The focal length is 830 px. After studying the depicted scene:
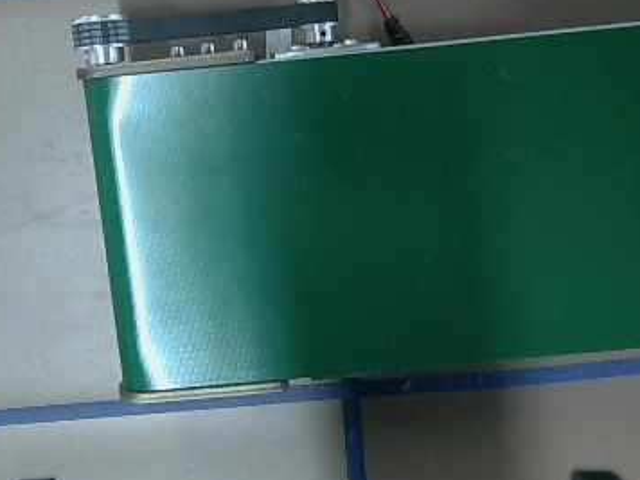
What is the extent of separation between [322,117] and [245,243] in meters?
0.068

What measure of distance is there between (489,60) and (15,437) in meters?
0.334

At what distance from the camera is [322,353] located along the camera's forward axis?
0.399 metres

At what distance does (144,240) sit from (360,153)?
0.107m

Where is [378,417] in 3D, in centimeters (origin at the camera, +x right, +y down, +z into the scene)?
(3.3, 10.1, 48.6)

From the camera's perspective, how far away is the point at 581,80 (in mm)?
380

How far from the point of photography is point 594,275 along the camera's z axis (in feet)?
1.313

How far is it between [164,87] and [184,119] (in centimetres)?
1.7

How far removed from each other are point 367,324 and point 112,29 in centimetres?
17.9

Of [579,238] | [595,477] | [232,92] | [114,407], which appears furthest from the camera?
[114,407]

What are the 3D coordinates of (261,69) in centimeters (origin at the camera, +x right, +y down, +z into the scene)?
(-2.6, -7.6, 36.8)

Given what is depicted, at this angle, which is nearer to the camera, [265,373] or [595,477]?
[595,477]

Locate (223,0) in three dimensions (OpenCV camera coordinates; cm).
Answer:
(-5.0, -12.5, 42.7)

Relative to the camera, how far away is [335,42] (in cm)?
43.4

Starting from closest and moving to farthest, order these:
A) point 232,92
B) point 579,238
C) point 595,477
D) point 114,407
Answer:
point 595,477 < point 232,92 < point 579,238 < point 114,407

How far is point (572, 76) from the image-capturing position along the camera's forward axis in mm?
379

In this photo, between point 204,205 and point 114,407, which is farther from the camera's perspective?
point 114,407

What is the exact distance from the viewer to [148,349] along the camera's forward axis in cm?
39.3

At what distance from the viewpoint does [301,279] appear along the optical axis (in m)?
0.391

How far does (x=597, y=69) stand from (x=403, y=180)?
9.8cm

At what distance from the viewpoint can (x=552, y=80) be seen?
1.243 feet

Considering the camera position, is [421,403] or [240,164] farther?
[421,403]

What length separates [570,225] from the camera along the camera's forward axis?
1.293 feet
